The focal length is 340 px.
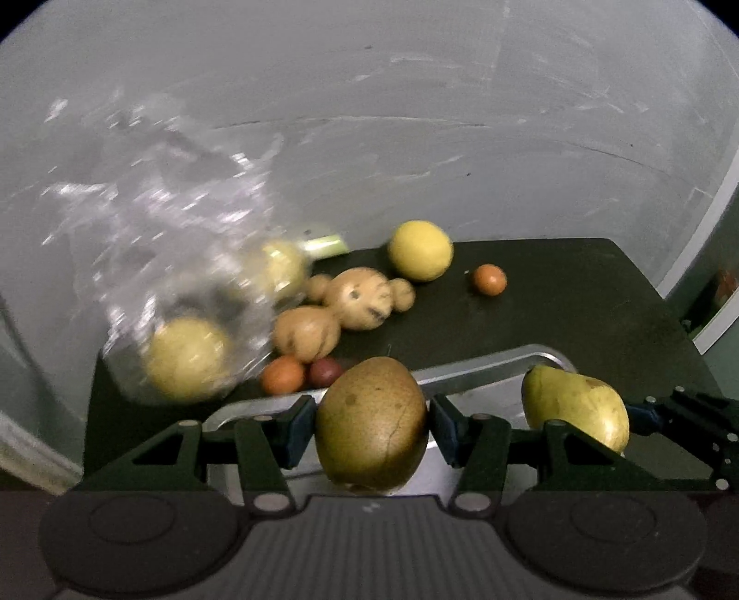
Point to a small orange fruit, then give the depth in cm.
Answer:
(283,375), 22.6 cm

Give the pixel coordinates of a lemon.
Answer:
[419,250]

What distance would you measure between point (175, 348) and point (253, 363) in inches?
2.29

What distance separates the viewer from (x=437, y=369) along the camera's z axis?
9.99 inches

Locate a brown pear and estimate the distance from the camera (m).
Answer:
[372,423], 0.116 m

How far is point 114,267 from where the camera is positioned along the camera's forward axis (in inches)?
6.58

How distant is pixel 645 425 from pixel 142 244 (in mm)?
351

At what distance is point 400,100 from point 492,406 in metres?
0.25

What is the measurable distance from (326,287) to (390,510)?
227 millimetres

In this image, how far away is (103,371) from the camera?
0.23 metres

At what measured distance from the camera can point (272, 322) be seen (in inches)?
9.35

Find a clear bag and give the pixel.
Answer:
(176, 277)

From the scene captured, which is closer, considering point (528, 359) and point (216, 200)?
point (216, 200)

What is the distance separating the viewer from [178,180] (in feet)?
0.73

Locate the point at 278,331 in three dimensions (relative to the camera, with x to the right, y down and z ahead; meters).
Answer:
(-0.065, 0.013, 0.234)

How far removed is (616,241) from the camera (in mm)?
468

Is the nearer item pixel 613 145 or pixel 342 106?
pixel 342 106

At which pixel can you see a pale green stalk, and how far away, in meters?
[324,245], 0.322 meters

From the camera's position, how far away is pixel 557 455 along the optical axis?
2.77 inches

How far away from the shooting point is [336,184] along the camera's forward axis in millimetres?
286

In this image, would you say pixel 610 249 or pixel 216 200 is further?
pixel 610 249

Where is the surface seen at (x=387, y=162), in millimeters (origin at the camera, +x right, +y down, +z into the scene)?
(13, -131, 282)
